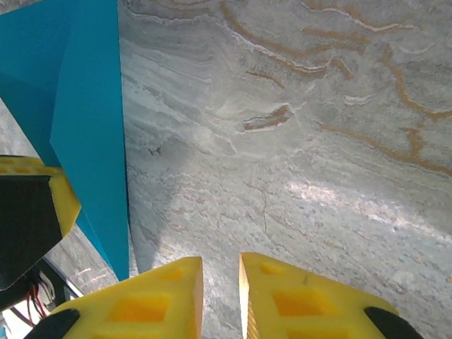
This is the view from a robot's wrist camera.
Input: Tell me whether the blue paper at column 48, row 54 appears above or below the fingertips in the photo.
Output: above
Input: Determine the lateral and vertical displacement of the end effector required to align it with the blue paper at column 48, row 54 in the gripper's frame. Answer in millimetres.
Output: left 94 millimeters; up 32 millimeters
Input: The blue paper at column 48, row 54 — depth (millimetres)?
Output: approximately 192 millimeters
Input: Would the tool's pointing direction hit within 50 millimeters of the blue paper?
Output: no
